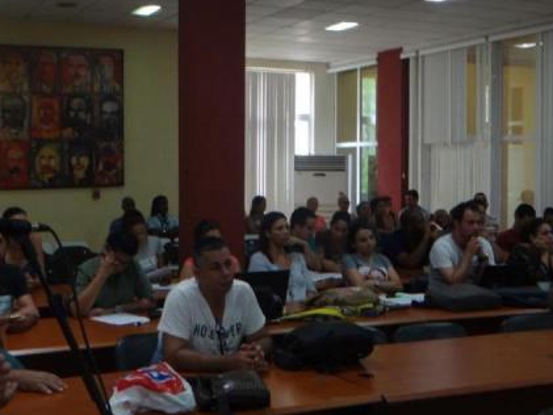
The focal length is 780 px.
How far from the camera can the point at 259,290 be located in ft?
14.4

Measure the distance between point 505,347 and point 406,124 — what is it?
9.38 metres

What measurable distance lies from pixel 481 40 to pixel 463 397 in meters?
8.81

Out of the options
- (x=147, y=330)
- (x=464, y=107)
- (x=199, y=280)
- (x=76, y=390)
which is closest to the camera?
(x=76, y=390)

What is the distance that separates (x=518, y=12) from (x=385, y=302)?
609 cm

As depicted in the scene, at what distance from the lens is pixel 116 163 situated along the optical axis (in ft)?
33.8

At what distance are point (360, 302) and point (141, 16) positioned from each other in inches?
235

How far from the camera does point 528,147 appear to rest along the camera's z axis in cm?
1120

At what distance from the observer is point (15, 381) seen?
1519 millimetres

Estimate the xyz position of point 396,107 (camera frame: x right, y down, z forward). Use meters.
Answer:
(1.98, -1.68, 12.94)

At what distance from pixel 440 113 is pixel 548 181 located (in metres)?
2.37

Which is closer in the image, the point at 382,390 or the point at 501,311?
the point at 382,390

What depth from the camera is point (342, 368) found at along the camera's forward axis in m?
3.37

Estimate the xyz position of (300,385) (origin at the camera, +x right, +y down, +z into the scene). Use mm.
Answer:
(91, 700, 3118)

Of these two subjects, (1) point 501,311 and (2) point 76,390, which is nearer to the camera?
(2) point 76,390

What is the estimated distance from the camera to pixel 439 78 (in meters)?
12.3

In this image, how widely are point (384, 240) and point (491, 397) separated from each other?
4.12 m

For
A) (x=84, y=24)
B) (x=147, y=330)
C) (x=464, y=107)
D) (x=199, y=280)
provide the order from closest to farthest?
(x=199, y=280)
(x=147, y=330)
(x=84, y=24)
(x=464, y=107)

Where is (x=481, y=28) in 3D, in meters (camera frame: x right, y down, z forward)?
(2.87, -2.52, 10.90)

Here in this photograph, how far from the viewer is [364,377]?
10.7 ft

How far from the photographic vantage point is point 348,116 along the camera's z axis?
1444 cm

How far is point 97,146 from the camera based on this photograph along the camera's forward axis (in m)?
10.2
